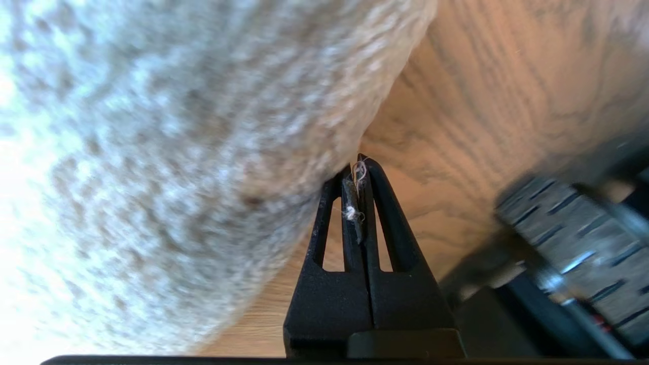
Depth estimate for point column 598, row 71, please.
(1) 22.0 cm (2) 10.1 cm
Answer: 1
